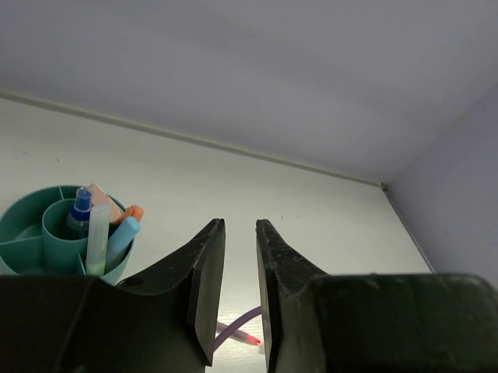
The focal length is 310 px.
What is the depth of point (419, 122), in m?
0.877
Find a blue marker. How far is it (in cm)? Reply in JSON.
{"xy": [128, 228], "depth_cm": 36.5}
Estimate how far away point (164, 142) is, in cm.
69.2
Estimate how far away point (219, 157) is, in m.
0.745
